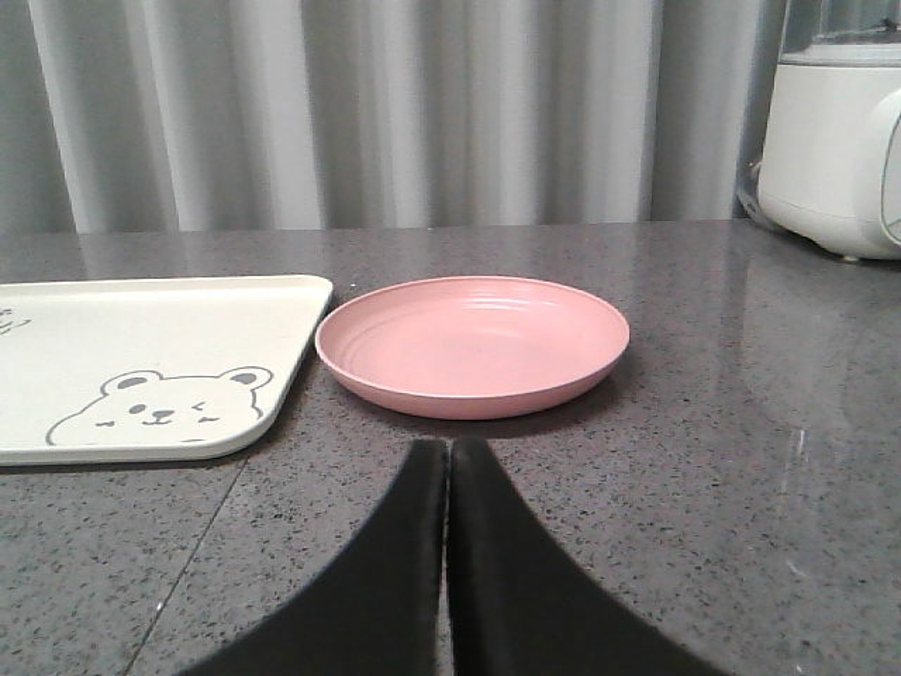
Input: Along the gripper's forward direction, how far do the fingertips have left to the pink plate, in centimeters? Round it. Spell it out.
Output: thirty-two centimetres
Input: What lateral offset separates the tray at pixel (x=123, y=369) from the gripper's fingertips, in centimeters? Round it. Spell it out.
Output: twenty centimetres to the left
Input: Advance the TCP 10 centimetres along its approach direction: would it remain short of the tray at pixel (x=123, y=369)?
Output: yes
